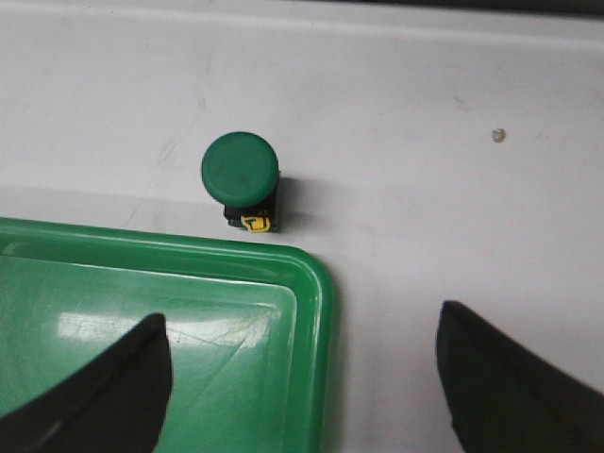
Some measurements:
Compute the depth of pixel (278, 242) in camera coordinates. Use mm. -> 294mm
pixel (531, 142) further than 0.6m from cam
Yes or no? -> no
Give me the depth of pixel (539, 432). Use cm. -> 7.1cm
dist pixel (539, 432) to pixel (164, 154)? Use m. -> 0.281m
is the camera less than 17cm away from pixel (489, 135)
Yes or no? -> no
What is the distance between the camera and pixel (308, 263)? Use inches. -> 10.4in
